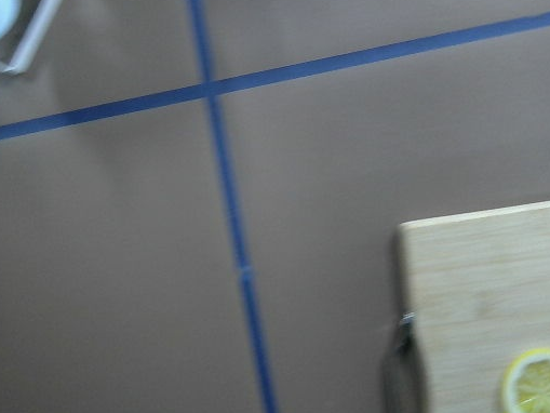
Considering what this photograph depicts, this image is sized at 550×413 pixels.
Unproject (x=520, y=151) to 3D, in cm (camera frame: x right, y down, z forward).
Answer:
(17.8, -4.0, 36.8)

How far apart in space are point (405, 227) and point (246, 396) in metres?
0.17

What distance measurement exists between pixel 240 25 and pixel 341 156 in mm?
120

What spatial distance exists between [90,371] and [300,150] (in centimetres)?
23.0

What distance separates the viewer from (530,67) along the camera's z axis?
14.32 inches

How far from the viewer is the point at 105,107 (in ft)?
1.20

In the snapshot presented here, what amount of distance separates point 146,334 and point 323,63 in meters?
0.24

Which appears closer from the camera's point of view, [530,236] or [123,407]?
[530,236]

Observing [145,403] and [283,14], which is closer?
[283,14]

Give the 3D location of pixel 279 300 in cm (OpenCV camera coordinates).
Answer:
(0.3, 7.0, 37.7)

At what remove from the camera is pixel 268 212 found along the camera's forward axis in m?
0.37

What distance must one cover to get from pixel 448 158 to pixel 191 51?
0.20 m

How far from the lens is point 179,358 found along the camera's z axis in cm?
38.1

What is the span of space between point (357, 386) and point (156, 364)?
152 mm

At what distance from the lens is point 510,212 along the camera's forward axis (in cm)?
35.7

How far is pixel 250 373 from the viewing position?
15.03 inches

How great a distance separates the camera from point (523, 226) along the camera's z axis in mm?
357

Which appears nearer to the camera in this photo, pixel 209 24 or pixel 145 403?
pixel 209 24

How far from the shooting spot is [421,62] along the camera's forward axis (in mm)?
363

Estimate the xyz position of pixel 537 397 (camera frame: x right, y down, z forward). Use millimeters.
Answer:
(180, 131, 351)

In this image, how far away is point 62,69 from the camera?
0.36 meters
